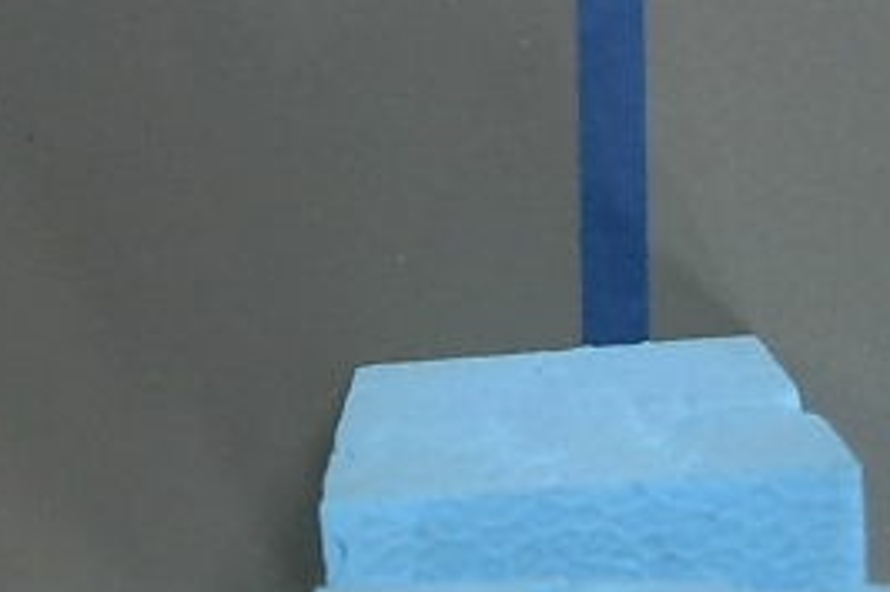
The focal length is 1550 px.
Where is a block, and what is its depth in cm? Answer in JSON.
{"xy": [674, 459], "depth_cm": 17.1}
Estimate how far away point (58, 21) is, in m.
0.22
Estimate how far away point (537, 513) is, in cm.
16.3
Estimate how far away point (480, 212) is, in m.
0.23
